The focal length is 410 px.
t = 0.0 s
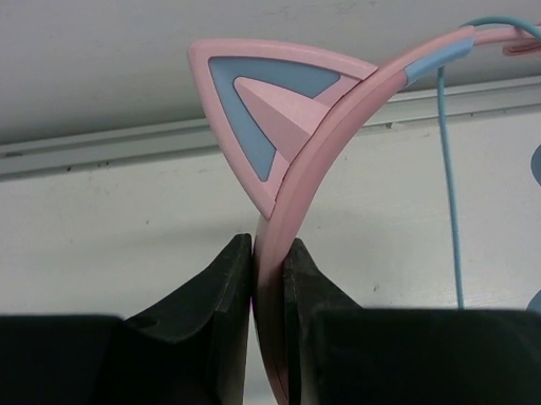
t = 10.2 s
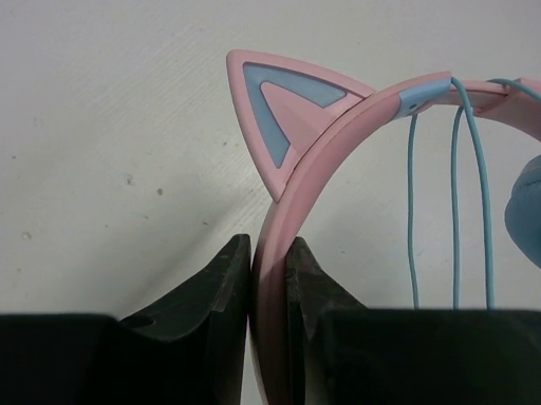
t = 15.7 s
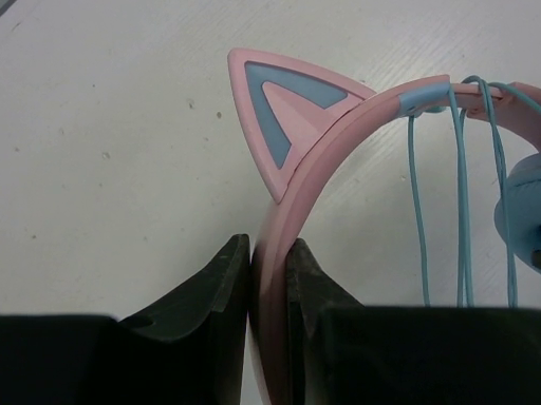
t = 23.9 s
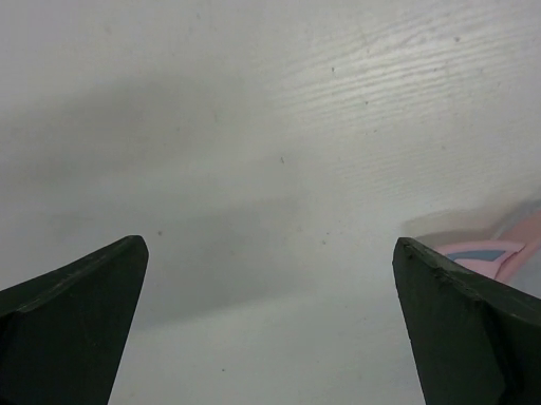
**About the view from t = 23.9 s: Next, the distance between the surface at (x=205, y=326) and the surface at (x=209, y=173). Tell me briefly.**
Just about 101 mm.

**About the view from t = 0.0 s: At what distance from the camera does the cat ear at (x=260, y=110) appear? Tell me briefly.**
Somewhere near 116 mm.

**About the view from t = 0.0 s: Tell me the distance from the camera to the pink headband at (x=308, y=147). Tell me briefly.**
118 mm from the camera.

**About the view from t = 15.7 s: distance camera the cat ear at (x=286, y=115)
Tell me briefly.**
It's about 133 mm away.

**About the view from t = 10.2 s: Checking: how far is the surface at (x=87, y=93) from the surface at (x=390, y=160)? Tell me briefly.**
I get 282 mm.

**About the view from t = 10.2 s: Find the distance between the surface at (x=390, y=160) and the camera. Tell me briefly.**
It's roughly 401 mm from the lens.

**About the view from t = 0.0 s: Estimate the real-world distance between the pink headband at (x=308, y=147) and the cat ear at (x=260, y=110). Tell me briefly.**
The distance is about 17 mm.

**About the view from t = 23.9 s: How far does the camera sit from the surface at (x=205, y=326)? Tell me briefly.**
It's roughly 271 mm from the lens.

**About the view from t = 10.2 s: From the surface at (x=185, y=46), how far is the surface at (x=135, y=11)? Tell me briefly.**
It's about 53 mm.

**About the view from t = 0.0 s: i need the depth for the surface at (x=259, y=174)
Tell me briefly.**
119 mm or so.

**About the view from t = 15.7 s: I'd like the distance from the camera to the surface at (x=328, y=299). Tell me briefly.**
About 87 mm.

